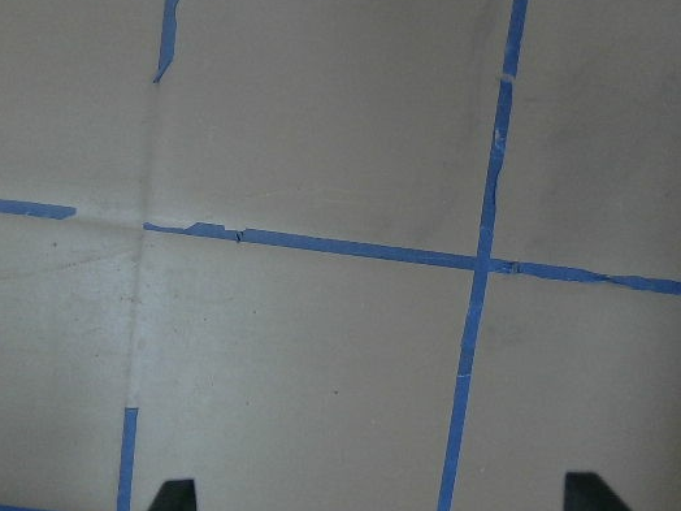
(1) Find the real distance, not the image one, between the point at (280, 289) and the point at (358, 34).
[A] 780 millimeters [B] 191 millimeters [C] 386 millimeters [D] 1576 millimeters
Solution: [B]
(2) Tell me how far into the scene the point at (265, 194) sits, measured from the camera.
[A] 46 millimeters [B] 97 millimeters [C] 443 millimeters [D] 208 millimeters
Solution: [C]
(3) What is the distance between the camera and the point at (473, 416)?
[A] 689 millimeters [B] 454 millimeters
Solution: [B]
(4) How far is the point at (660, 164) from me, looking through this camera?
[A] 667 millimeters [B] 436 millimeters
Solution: [B]
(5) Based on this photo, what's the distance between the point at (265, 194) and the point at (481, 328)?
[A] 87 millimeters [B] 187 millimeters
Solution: [B]
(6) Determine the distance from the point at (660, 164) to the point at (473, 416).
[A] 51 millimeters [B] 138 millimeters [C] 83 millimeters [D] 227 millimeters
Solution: [D]
